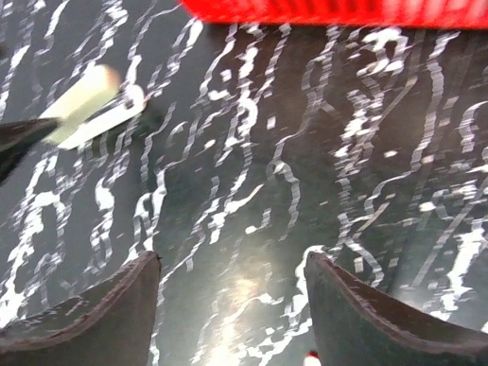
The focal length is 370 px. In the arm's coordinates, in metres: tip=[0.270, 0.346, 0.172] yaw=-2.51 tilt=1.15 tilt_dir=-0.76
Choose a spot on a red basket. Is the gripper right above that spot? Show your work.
Red basket: pixel (418, 6)
Spot straight below the gripper: (309, 285)
Gap right in the picture ≈ 0.098 m
Gap up in the picture ≈ 0.191 m
Picture right, in the arm's axes = (cos(yaw), sin(yaw)) = (cos(-2.51), sin(-2.51)) = (-0.807, -0.590)
Picture up, in the arm's axes = (-sin(yaw), cos(yaw)) = (0.590, -0.807)
Move = gap right × picture right + gap up × picture up = 0.098 × (-0.807, -0.590) + 0.191 × (0.590, -0.807) = (0.034, -0.212) m
New position = tip + move = (0.270, 0.346) + (0.034, -0.212) = (0.304, 0.134) m
Distance to move = √(0.034² + (-0.212)²) = 0.215 m
Lined up (within 0.02 m)? 0.215 ≥ 0.02, so no
